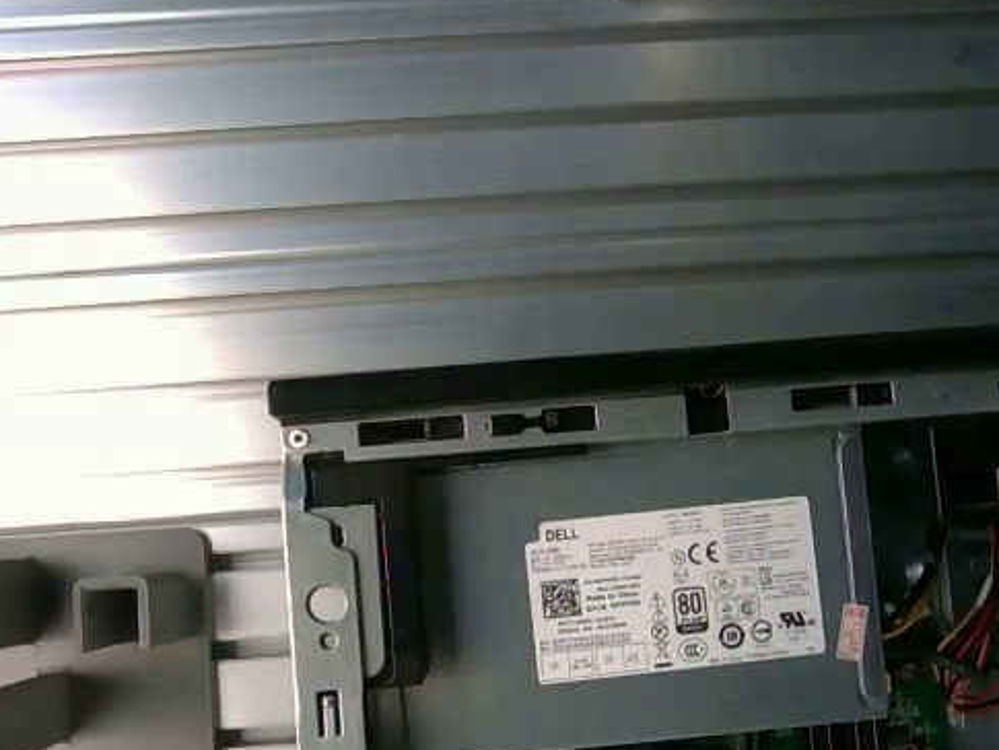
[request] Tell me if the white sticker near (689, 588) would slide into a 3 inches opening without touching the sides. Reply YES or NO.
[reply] YES
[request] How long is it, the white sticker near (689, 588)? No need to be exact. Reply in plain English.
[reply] Taking its longest dimension, the white sticker near (689, 588) measures about 3 inches.
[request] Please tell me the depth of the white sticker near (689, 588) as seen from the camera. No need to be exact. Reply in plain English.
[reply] Along the camera's viewing axis, the white sticker near (689, 588) is 9 inches out.
